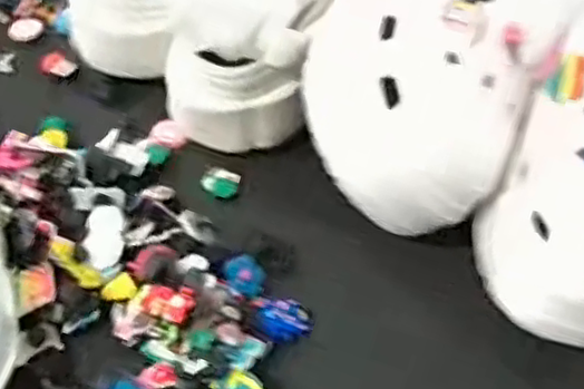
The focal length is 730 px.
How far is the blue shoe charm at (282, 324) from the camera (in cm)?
40.8
